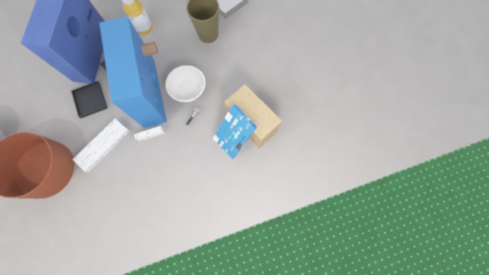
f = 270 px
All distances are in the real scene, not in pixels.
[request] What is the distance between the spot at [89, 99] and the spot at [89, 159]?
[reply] 15.7 cm
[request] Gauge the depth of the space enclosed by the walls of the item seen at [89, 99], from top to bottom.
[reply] 0.9 cm
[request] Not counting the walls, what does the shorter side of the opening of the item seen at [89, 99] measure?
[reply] 6.3 cm
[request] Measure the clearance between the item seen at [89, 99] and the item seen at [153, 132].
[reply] 10.8 cm
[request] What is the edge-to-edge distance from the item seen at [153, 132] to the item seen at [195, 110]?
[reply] 5.4 cm
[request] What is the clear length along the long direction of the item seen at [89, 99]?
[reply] 7.1 cm
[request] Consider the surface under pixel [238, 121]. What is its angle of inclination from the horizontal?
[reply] 56°
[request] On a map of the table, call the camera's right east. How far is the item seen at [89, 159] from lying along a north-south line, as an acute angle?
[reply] 40°
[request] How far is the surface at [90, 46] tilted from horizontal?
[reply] 90°
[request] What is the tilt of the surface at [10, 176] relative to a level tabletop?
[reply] 88°
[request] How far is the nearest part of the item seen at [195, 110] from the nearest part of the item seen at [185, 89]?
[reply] 1.6 cm
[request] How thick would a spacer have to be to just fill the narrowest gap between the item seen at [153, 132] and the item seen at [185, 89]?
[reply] 7.1 cm
